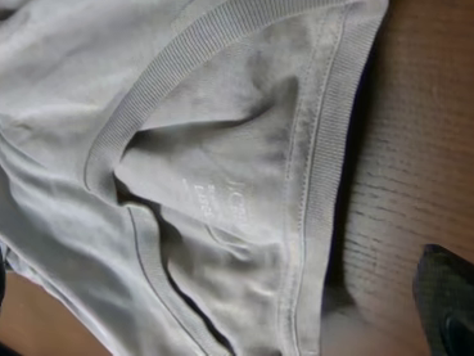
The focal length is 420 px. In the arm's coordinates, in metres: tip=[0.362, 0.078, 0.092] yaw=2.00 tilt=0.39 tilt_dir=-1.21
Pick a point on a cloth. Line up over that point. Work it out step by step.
Cloth: pixel (154, 48)
Going straight down, the gripper lands at: (294, 128)
Error right in the picture ≈ -0.060 m
Error up in the picture ≈ 0.030 m
Picture right, in the arm's axes = (cos(yaw), sin(yaw)) = (cos(2.00), sin(2.00)) = (-0.416, 0.909)
Picture up, in the arm's axes = (-sin(yaw), cos(yaw)) = (-0.909, -0.416)
Move = error right × picture right + error up × picture up = -0.060 × (-0.416, 0.909) + 0.030 × (-0.909, -0.416) = (-0.002, -0.067) m
Goal = tip + move = (0.362, 0.078) + (-0.002, -0.067) = (0.360, 0.011) m
Length of the move = √((-0.002)² + (-0.067)²) = 0.067 m
Lined up to begin with (within 0.02 m)? 0.067 ≥ 0.02, so no
